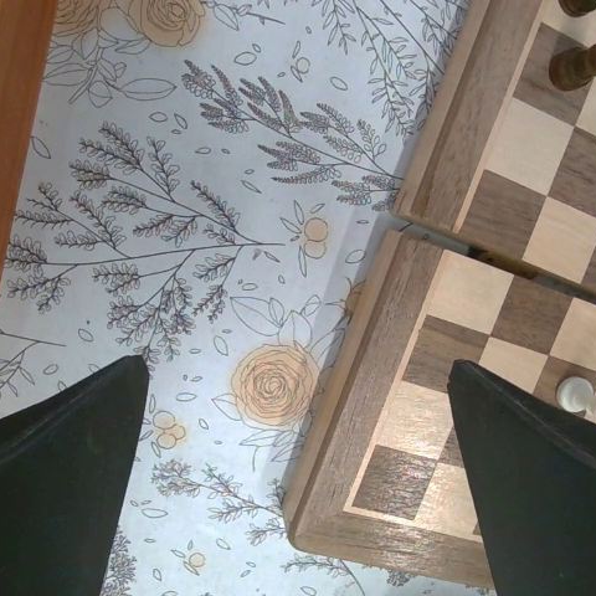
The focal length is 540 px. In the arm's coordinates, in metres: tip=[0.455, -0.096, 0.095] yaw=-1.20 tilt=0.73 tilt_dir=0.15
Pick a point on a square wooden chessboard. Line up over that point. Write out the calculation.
Square wooden chessboard: pixel (376, 503)
Spot straight below the gripper: (264, 313)
Error right in the picture ≈ 0.045 m
Error up in the picture ≈ -0.082 m
Picture right, in the arm's axes = (cos(yaw), sin(yaw)) = (cos(-1.20), sin(-1.20)) = (0.362, -0.932)
Picture up, in the arm's axes = (-sin(yaw), cos(yaw)) = (0.932, 0.362)
Move = error right × picture right + error up × picture up = 0.045 × (0.362, -0.932) + (-0.082) × (0.932, 0.362) = (-0.060, -0.072) m
Goal = tip + move = (0.455, -0.096) + (-0.060, -0.072) = (0.395, -0.168) m
Distance to move = √((-0.060)² + (-0.072)²) = 0.094 m
Lined up to begin with (within 0.02 m)? 0.094 ≥ 0.02, so no
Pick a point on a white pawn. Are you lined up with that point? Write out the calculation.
White pawn: pixel (577, 397)
Spot straight below the gripper: (264, 313)
Error right in the picture ≈ 0.133 m
Error up in the picture ≈ -0.036 m
Picture right, in the arm's axes = (cos(yaw), sin(yaw)) = (cos(-1.20), sin(-1.20)) = (0.362, -0.932)
Picture up, in the arm's axes = (-sin(yaw), cos(yaw)) = (0.932, 0.362)
Move = error right × picture right + error up × picture up = 0.133 × (0.362, -0.932) + (-0.036) × (0.932, 0.362) = (0.015, -0.137) m
Goal = tip + move = (0.455, -0.096) + (0.015, -0.137) = (0.470, -0.233) m
Distance to move = √(0.015² + (-0.137)²) = 0.138 m
Lined up (within 0.02 m)? 0.138 ≥ 0.02, so no
